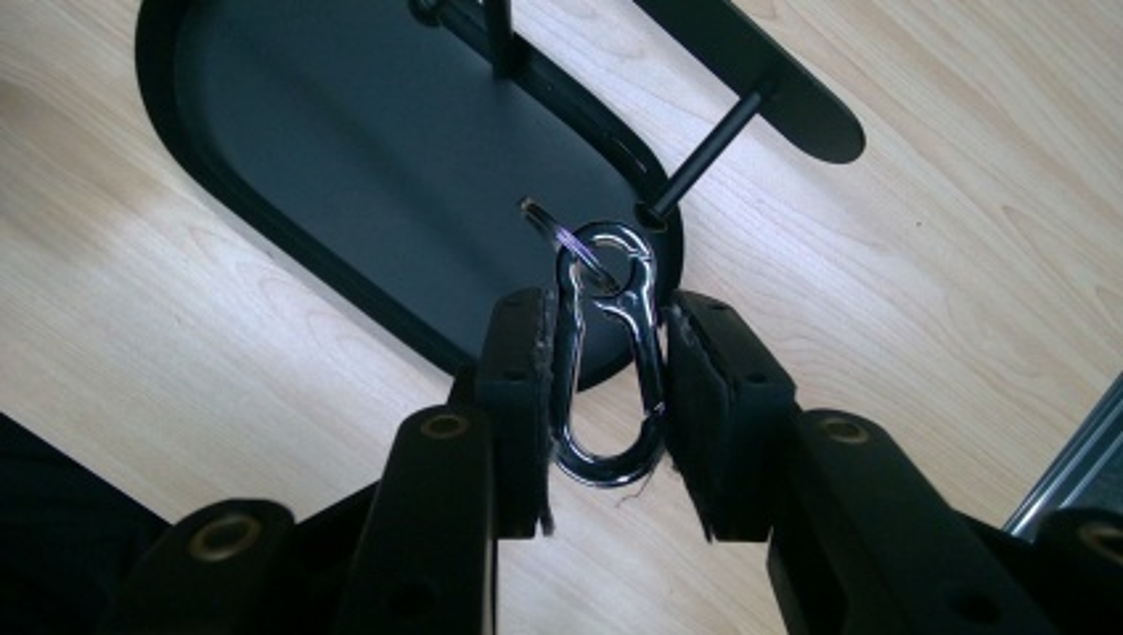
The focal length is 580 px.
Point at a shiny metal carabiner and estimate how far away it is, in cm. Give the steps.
Pixel: (626, 302)
Edge pixels: (607, 223), (607, 485)
Apparent size = 485 - 223 = 262 px
Real size ≈ 4.8 cm
Distance = focal length × real size / apparent size = 580 × 4.8 / 262 = 10.6 cm
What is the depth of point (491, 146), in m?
0.31
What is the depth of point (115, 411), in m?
0.31
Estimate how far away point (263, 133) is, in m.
0.30
